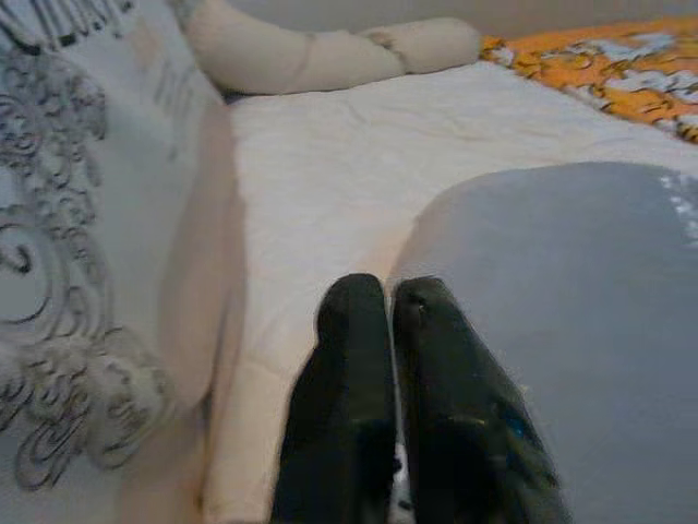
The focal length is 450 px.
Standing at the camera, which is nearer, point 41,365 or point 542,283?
point 41,365

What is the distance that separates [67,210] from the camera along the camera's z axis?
0.242m

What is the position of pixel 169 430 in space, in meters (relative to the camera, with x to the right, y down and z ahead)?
(-0.111, 0.100, 0.275)

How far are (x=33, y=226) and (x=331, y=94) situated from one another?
871mm

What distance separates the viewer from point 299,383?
0.075 m

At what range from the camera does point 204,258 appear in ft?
1.509

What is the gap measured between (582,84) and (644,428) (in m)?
0.967

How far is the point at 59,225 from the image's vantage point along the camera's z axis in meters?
0.230

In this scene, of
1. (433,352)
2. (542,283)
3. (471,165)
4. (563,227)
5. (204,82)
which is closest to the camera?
(433,352)

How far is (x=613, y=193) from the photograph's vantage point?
28.8cm

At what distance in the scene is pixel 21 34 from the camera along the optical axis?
0.825 feet

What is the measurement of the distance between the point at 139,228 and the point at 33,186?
4.70 inches

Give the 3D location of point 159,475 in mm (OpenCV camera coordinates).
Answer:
(-108, 117, 254)

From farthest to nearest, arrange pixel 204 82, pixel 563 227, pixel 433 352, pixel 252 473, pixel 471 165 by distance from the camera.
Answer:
1. pixel 204 82
2. pixel 471 165
3. pixel 252 473
4. pixel 563 227
5. pixel 433 352

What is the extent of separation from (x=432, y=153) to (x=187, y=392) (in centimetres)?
55.1

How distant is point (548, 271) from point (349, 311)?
18.3 centimetres

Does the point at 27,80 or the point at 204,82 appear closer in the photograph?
the point at 27,80

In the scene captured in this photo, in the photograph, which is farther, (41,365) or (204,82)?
(204,82)

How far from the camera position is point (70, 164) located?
0.855 ft

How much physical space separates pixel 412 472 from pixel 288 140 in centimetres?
79.2

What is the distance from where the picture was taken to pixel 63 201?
241mm

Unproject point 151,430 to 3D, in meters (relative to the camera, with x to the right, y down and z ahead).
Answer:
(-0.110, 0.090, 0.247)

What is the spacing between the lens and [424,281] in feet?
0.303
